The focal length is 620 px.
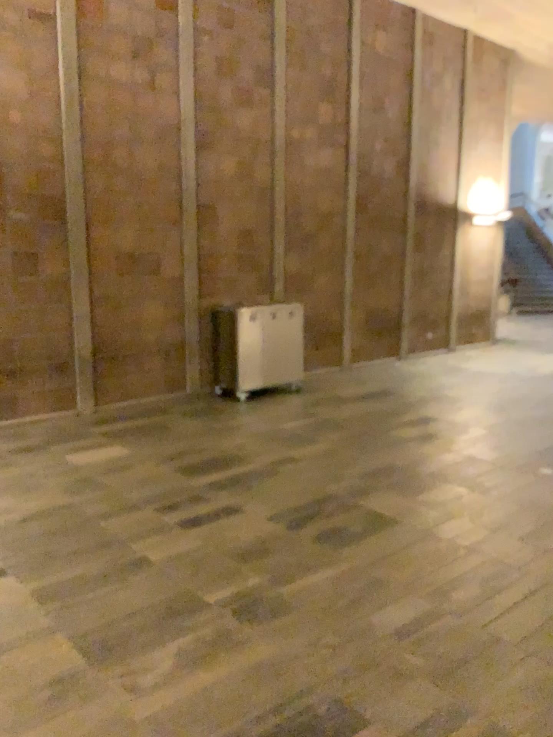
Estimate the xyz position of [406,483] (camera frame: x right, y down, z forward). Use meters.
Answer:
(0.88, 0.80, 4.24)

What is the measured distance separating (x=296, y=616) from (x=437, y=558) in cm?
92

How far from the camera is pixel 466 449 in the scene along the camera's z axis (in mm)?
4914

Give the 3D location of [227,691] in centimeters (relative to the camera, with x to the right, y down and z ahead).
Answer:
(-18, 117, 223)

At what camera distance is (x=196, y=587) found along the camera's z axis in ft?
9.57

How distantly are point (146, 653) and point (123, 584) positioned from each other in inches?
21.8

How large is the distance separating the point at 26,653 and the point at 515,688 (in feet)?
6.11

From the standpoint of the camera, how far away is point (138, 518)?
367 centimetres

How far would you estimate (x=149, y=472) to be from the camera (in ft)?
14.5

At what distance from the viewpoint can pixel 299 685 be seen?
226 cm

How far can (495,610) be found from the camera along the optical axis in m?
2.76

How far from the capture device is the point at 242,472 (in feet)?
14.6

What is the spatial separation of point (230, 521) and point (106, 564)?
2.58 feet

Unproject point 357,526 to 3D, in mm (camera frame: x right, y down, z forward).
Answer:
(458, 926, 3578)

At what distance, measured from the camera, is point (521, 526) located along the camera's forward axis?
3.60m

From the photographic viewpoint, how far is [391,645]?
2.51 metres
